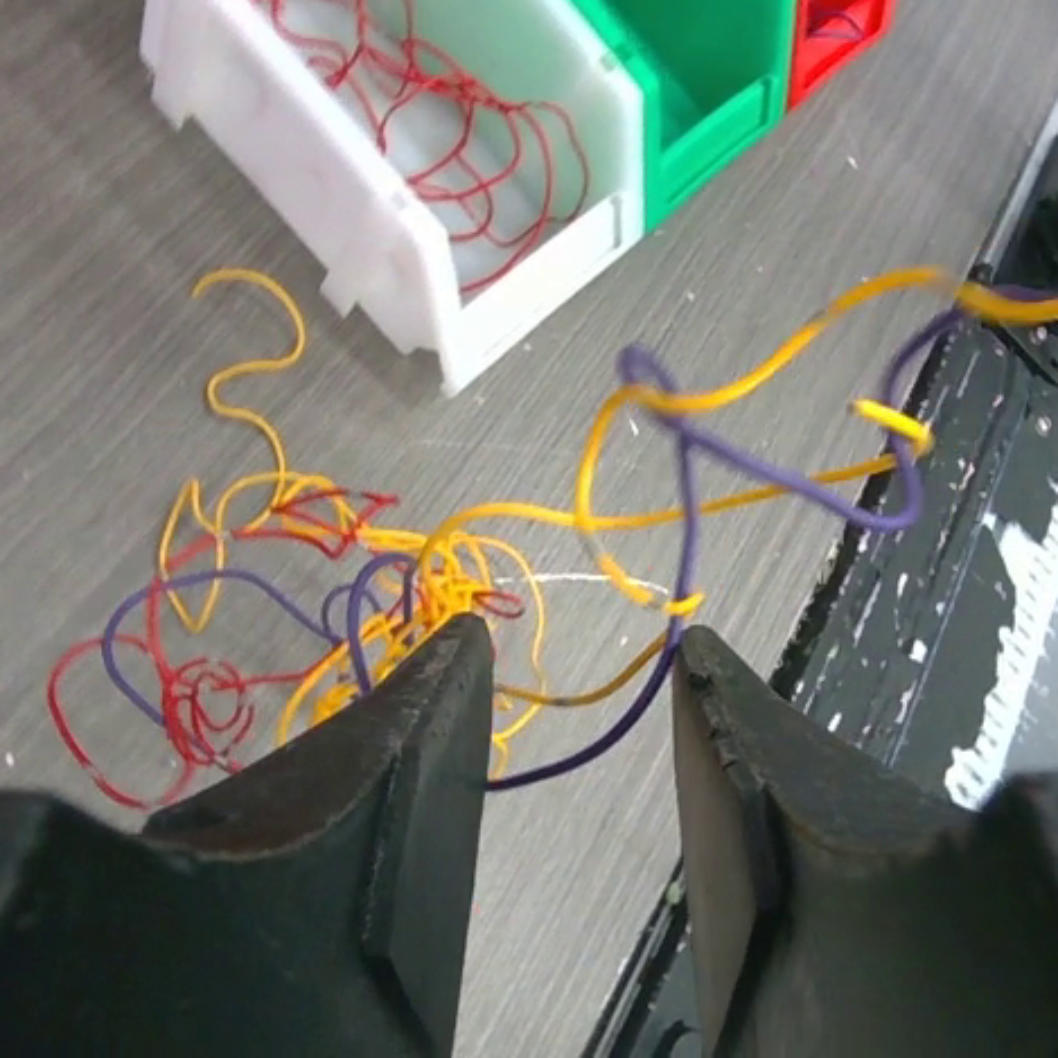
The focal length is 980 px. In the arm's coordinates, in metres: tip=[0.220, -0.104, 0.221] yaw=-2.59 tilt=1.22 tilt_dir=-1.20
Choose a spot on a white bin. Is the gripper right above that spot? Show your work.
White bin: at (504, 21)
Where the gripper would land: (301, 742)
Error right in the image ≈ 0.039 m
Error up in the image ≈ 0.267 m
Image right, in the arm's axes = (cos(yaw), sin(yaw)) = (cos(-2.59), sin(-2.59)) = (-0.852, -0.524)
Image up, in the arm's axes = (-sin(yaw), cos(yaw)) = (0.524, -0.852)
Move = error right * image right + error up * image up = 0.039 * (-0.852, -0.524) + 0.267 * (0.524, -0.852) = (0.107, -0.248) m
Goal = tip + move = (0.220, -0.104) + (0.107, -0.248) = (0.327, -0.352) m
Length of the move = sqrt(0.107^2 + (-0.248)^2) = 0.270 m
Lined up (within 0.02 m)? 0.270 >= 0.02, so no
